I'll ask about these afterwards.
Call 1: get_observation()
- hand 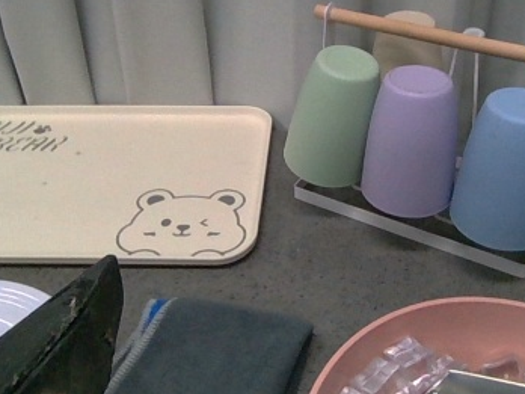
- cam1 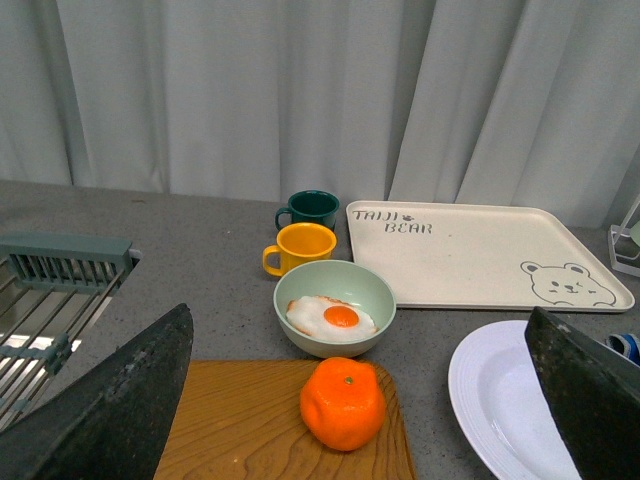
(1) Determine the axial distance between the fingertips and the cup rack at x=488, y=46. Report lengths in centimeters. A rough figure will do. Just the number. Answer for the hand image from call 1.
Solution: 40
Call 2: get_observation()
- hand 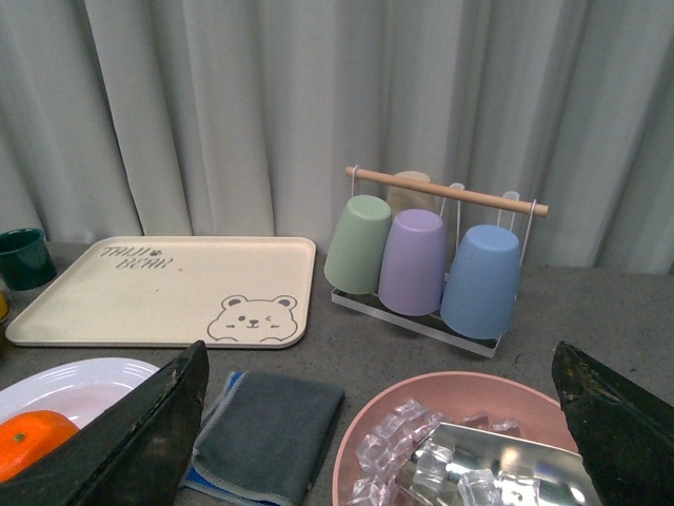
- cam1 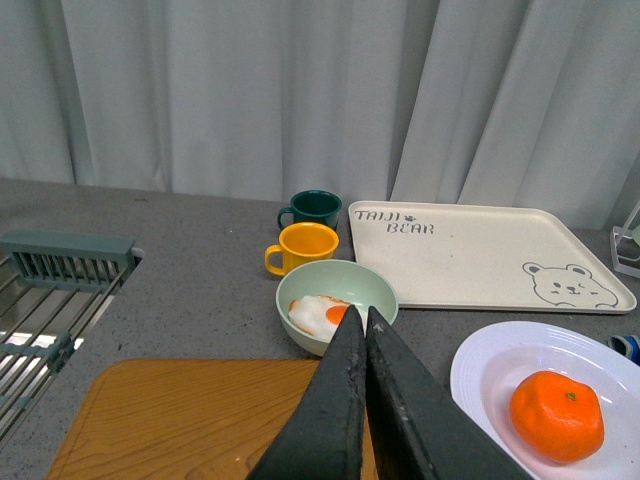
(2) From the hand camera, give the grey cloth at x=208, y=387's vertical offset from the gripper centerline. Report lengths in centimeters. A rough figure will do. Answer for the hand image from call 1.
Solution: down: 27
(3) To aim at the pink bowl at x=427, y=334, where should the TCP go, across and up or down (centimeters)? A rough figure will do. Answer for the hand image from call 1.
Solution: right: 6, then down: 20
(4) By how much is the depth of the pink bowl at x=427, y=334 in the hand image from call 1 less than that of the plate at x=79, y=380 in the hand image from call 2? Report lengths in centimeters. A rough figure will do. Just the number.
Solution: 9
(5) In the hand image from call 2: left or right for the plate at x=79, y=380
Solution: left
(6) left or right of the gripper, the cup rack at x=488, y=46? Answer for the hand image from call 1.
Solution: right
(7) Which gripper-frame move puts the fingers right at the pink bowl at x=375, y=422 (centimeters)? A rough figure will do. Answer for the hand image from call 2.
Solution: right: 2, then down: 20, then forward: 14
